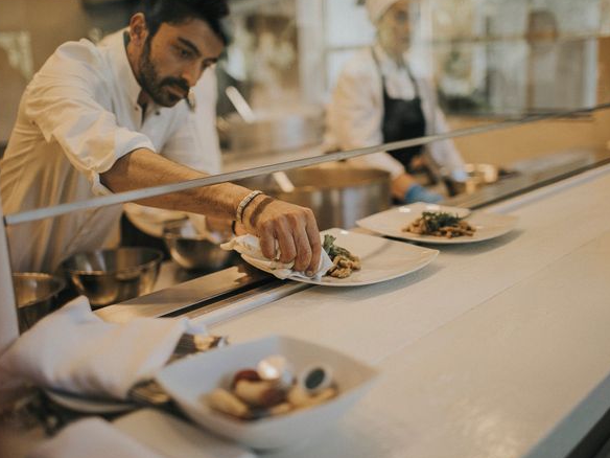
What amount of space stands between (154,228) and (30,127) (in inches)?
24.3

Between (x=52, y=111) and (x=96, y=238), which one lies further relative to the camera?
(x=96, y=238)

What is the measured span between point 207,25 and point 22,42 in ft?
5.02

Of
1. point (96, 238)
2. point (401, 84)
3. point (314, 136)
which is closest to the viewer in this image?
point (96, 238)

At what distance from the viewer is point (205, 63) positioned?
1.26 meters

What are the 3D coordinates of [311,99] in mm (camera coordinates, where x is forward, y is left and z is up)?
(3940, -41, 777)

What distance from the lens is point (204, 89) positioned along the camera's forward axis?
1587mm

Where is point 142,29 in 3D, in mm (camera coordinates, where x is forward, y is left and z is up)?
(1204, 299, 366)

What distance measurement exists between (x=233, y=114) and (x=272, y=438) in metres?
3.00

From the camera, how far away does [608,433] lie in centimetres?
85

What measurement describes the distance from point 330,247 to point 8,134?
0.67 metres

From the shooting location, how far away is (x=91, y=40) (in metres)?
1.21

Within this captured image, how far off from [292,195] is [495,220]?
1.60ft

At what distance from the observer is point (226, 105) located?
3.40 meters

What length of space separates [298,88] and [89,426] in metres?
3.48

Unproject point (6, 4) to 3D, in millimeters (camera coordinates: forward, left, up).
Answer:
(2445, 1114, 837)

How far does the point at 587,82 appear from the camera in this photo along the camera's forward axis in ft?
9.13

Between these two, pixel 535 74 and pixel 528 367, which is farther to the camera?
pixel 535 74

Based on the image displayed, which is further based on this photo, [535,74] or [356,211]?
[535,74]

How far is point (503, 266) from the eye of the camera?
110 cm

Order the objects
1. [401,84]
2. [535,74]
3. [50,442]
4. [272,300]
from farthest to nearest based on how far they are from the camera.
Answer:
[535,74]
[401,84]
[272,300]
[50,442]

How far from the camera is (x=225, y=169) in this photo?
3.01 metres

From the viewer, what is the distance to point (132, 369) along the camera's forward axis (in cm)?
65
